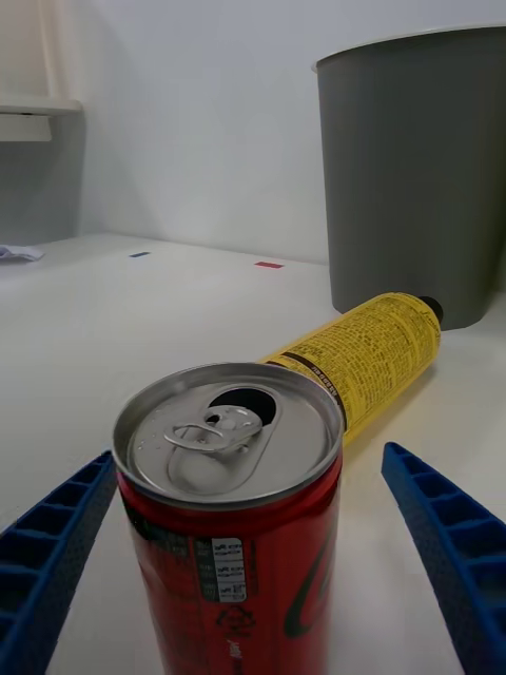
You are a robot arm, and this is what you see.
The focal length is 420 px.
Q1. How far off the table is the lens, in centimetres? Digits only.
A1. 16.0

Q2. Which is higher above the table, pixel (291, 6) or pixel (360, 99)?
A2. pixel (291, 6)

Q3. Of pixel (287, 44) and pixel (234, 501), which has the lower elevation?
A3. pixel (234, 501)

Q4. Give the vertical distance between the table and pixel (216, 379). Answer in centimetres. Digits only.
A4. 10.3

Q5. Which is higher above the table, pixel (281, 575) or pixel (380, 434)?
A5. pixel (281, 575)

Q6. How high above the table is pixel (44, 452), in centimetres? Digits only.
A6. 0.0

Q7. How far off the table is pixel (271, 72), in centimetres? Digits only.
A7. 25.6

